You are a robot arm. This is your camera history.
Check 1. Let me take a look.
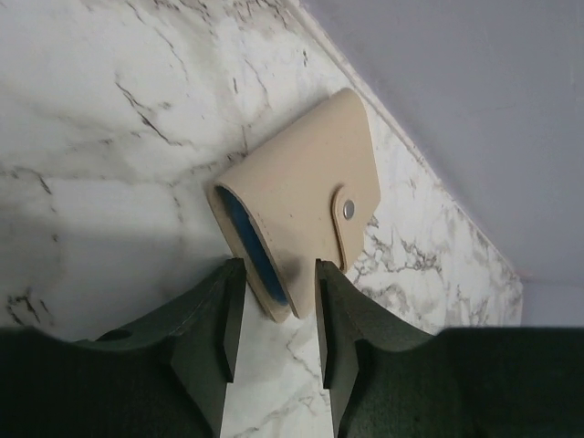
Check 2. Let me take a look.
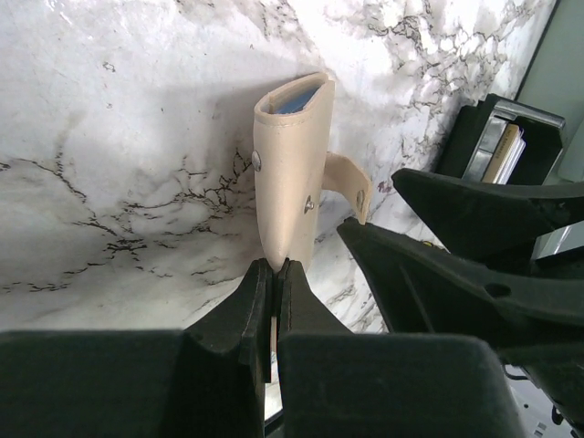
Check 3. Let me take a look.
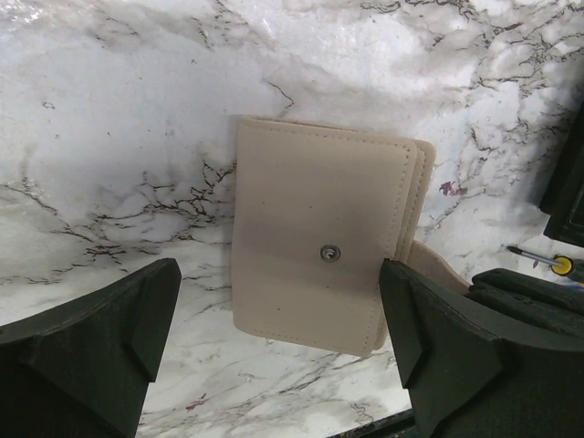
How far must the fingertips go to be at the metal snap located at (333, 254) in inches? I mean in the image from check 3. 1.0 in.
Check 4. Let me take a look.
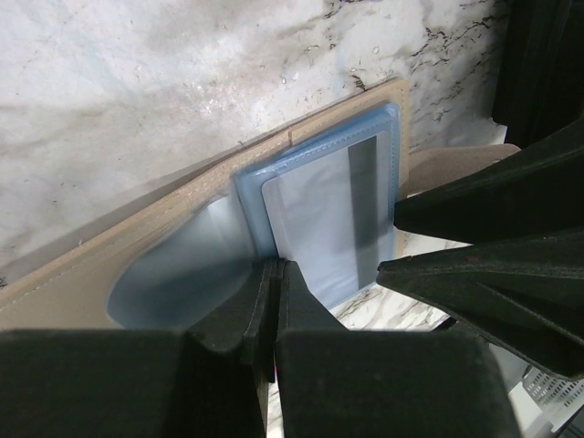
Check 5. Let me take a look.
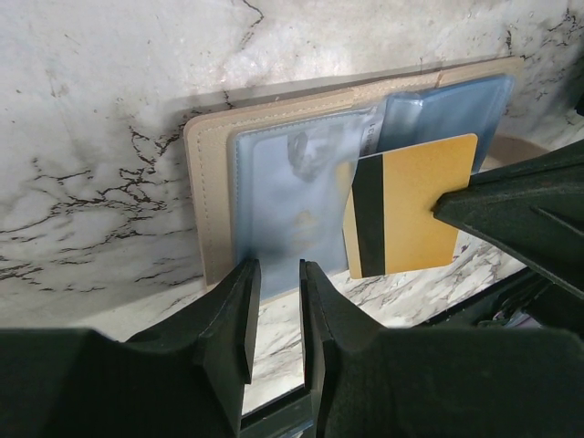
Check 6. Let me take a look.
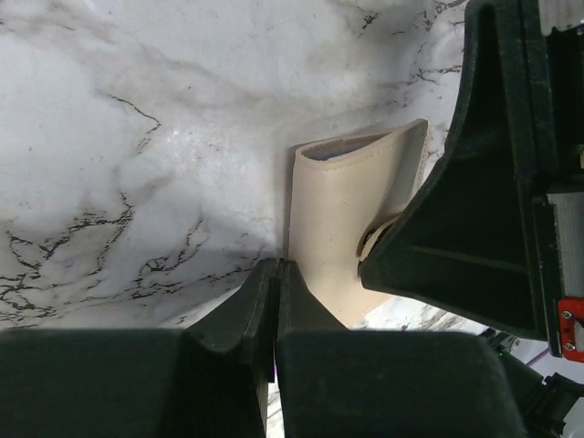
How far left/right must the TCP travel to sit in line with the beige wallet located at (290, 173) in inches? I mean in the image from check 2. Right: 0.2 in.
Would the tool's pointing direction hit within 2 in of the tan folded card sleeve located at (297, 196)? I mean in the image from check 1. Yes.
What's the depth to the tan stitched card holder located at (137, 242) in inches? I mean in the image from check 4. 4.4 in.
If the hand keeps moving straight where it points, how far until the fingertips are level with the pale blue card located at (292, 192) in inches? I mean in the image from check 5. 0.5 in.
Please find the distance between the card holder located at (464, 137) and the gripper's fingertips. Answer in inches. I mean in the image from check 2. 9.8 in.
